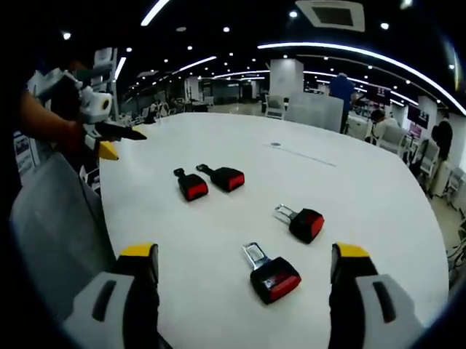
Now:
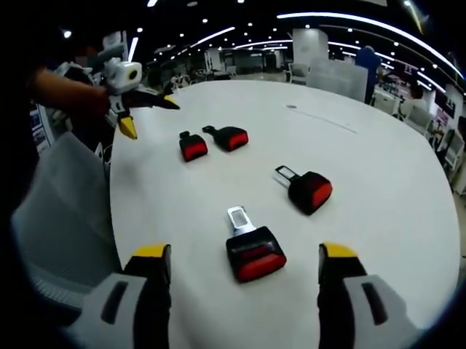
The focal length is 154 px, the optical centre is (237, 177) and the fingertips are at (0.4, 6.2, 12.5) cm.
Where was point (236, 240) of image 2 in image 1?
[259, 270]
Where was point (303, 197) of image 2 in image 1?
[303, 230]
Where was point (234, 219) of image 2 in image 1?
[249, 255]
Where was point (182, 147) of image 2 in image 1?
[183, 187]
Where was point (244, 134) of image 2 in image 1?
[241, 175]
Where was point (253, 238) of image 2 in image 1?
[273, 267]
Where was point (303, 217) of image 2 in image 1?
[305, 246]
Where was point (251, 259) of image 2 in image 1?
[276, 283]
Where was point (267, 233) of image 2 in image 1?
[283, 261]
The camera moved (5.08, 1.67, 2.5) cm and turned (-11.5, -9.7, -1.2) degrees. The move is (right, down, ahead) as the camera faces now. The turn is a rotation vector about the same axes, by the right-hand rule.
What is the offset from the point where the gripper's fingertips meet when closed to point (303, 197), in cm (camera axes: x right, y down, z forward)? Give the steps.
Match in image 1: (303, 230)
Lens distortion: too large to triangulate
Depth ≈ 16.6 cm
Right of the camera ≈ 7.6 cm
Down from the camera ≈ 2.3 cm
From the fingertips = (right, down, depth) - fingertips = (7.6, 2.3, 16.6) - (0.4, 6.2, 12.5) = (7.2, -3.9, 4.1) cm
Between the fingers? no
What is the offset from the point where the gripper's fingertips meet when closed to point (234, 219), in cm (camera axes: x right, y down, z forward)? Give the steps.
Match in image 1: (249, 255)
Lens distortion: small
Corrected for the turn = (249, 255) rotated by (11.5, 9.7, 1.2) degrees = (273, 221)
Parallax in x = 273 - 234 = 39 px
Pixels from centre = 273 - 237 = 36 px
Depth = (focal length · move right - pixels from centre · move ahead) / parallax = (154 · 5.08 - 36 · 2.5) / 39 = (782.32 - 90) / 39 = 692.32 / 39 = 17.8 cm
Right of the camera ≈ -0.5 cm
Down from the camera ≈ 5.0 cm
From the fingertips = (right, down, depth) - fingertips = (-0.5, 5.0, 17.8) - (0.4, 6.2, 12.5) = (-0.9, -1.2, 5.3) cm
Between the fingers? no
